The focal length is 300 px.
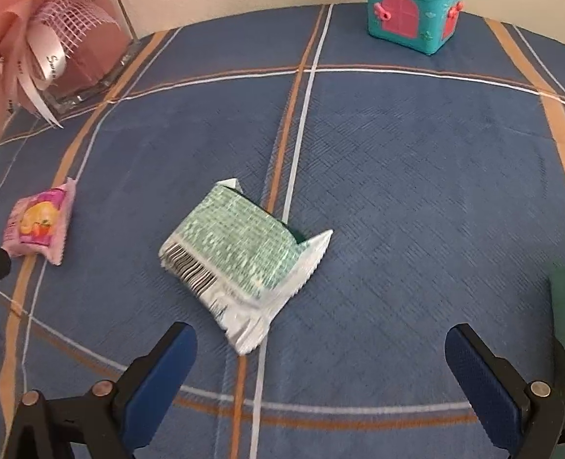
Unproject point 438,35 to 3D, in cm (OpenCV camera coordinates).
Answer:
(12.8, -17.1, 19.4)

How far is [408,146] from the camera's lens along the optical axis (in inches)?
6.59

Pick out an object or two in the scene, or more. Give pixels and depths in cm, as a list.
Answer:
- green snack packet (242, 266): 12.8 cm

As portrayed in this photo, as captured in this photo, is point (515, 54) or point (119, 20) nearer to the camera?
point (515, 54)

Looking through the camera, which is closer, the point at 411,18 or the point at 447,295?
the point at 447,295

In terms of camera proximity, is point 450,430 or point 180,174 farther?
point 180,174

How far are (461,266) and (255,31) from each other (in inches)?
11.77

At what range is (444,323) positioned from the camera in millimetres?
123

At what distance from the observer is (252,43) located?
0.845ft

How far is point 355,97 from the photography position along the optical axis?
19.2cm

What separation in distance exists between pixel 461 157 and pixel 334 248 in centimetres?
9.9

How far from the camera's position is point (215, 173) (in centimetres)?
18.7

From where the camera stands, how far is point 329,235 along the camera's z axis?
14.1cm

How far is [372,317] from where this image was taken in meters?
0.132

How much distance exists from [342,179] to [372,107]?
64 mm

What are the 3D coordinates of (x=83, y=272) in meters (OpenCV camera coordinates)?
(-0.143, 0.029, 0.179)

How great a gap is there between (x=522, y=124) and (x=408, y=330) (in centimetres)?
17.5

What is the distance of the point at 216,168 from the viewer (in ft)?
0.618
